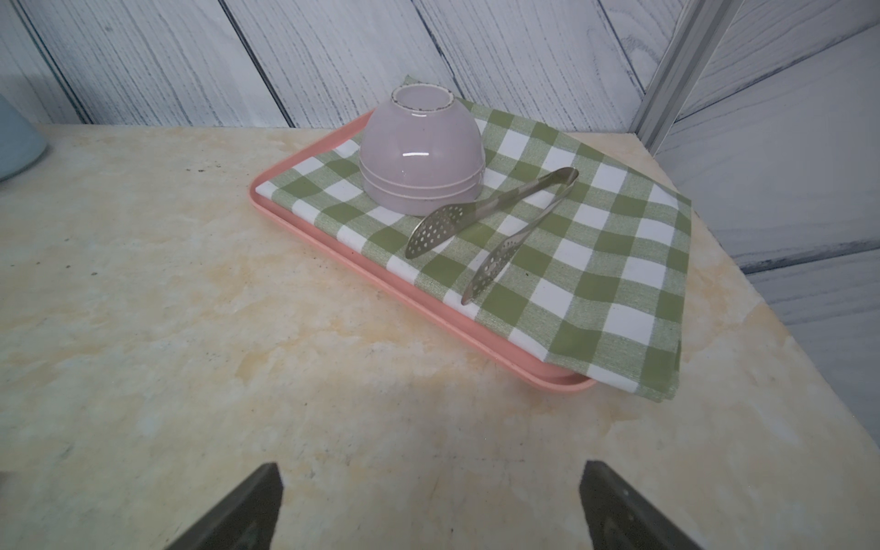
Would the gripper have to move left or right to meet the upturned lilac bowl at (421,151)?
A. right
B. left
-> B. left
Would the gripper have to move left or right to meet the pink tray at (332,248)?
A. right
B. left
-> B. left
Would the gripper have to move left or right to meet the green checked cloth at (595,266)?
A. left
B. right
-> B. right
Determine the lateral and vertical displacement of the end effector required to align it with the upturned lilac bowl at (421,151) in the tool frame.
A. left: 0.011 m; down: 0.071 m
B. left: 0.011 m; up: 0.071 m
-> B. left: 0.011 m; up: 0.071 m
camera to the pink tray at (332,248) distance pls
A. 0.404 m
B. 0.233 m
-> B. 0.233 m
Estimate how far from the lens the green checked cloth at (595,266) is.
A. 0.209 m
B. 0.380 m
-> A. 0.209 m
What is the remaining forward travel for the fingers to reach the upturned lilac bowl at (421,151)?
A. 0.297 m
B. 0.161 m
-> B. 0.161 m
